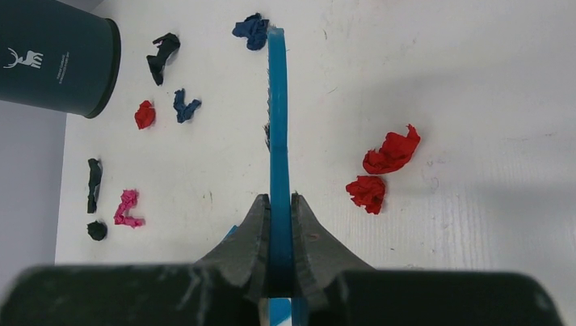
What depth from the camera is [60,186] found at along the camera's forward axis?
0.877 metres

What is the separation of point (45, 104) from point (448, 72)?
2.468ft

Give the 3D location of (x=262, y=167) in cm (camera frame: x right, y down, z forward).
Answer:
(-3.3, 0.4, 43.8)

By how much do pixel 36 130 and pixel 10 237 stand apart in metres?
0.269

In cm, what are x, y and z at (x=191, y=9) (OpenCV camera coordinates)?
(-16.2, -25.5, 56.8)

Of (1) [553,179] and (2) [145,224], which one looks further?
(2) [145,224]

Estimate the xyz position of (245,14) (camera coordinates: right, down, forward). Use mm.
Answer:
(-61, -209, 483)

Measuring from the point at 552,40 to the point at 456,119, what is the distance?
0.087 m

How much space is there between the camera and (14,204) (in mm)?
841

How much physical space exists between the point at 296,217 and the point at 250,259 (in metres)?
0.034

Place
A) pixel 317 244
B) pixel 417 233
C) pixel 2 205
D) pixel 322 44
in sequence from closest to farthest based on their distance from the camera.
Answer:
pixel 317 244
pixel 417 233
pixel 322 44
pixel 2 205

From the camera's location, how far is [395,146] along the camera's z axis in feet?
1.024

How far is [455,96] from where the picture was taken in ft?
0.990

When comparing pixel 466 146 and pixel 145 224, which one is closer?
pixel 466 146

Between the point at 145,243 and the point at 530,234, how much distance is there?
21.65 inches

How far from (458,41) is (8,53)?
0.704 meters

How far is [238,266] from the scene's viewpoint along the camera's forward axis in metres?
0.073

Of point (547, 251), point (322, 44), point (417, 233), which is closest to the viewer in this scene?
point (547, 251)

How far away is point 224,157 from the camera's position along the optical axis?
484mm

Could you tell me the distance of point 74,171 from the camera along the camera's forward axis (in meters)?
0.824

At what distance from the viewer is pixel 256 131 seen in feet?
1.475

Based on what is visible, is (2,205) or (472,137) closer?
(472,137)

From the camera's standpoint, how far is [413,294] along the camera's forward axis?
32mm
